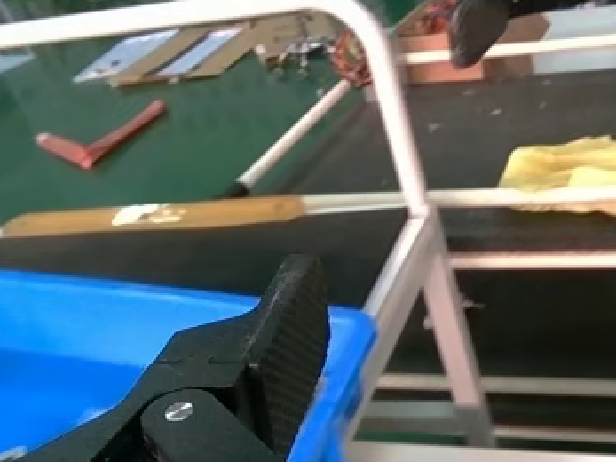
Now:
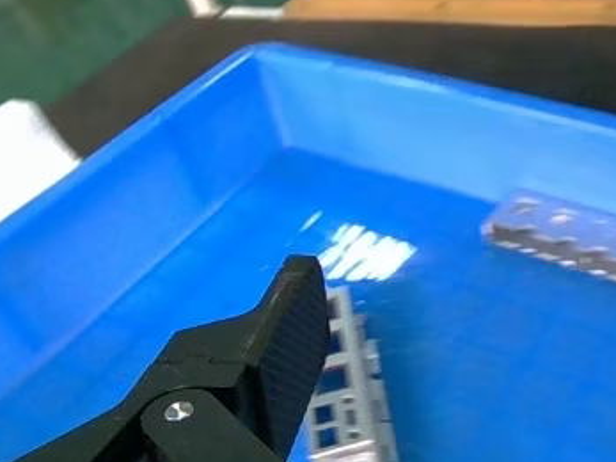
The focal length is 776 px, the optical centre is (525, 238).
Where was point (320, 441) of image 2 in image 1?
out of view
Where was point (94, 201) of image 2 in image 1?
out of view
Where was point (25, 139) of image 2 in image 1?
out of view
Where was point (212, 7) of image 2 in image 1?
out of view
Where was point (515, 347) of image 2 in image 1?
out of view
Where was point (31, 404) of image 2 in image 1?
out of view
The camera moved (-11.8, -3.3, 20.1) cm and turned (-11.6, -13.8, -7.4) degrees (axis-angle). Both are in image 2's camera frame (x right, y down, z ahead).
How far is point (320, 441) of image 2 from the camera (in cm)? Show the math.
Match in image 1: out of view, so can't triangulate
Depth by eye: about 32.2 cm
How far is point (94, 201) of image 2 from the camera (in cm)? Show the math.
Match in image 1: out of view, so can't triangulate
Depth by eye: about 39.1 cm
